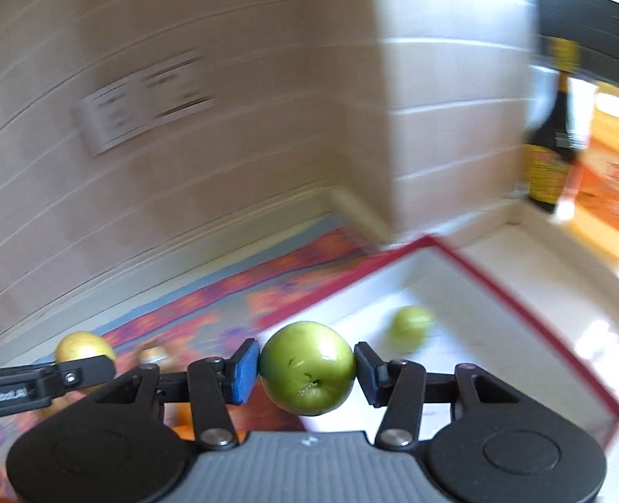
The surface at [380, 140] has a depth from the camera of 323 mm.
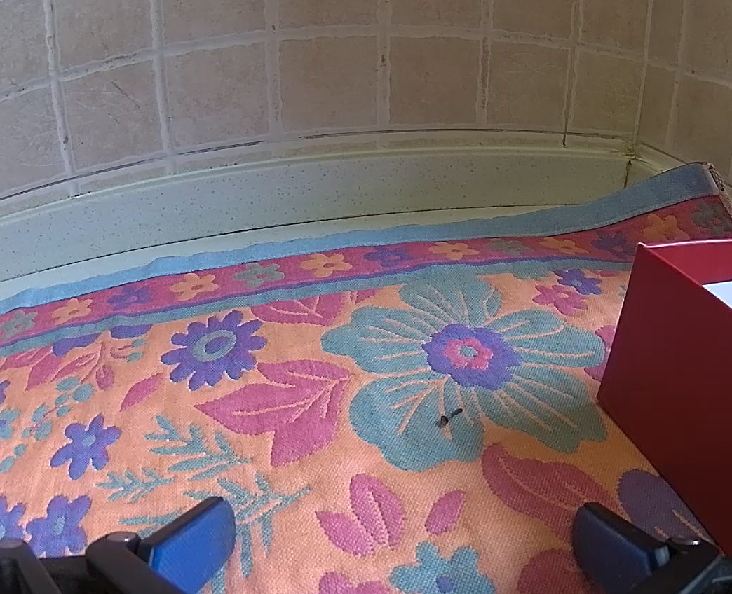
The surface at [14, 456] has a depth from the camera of 173 mm.
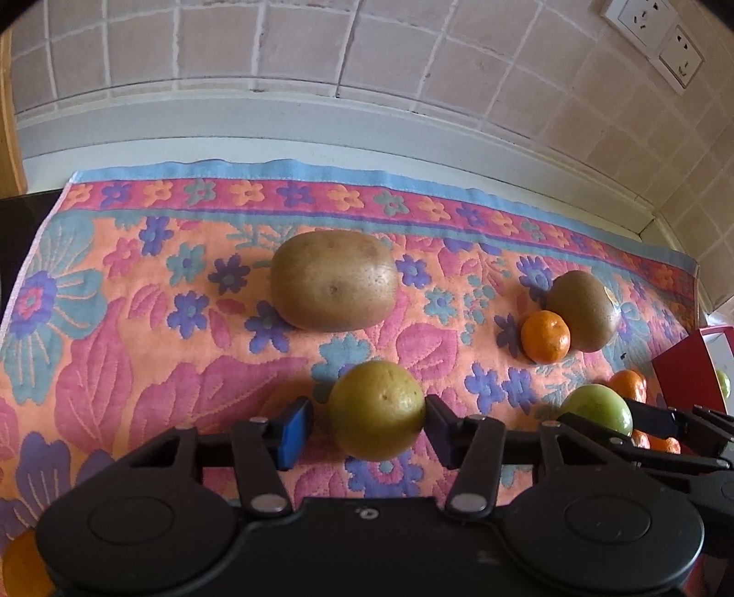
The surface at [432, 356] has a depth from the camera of 202 mm.
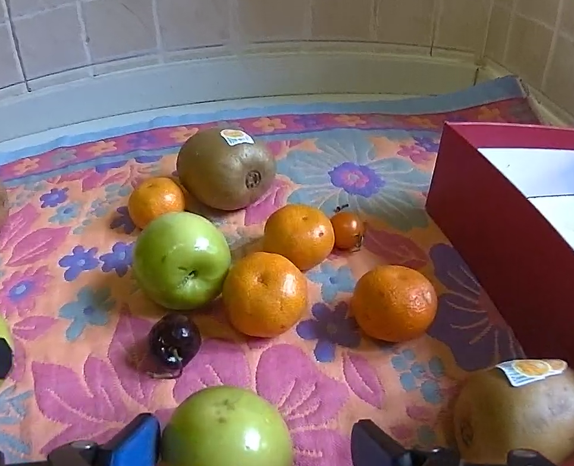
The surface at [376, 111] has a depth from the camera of 440 mm.
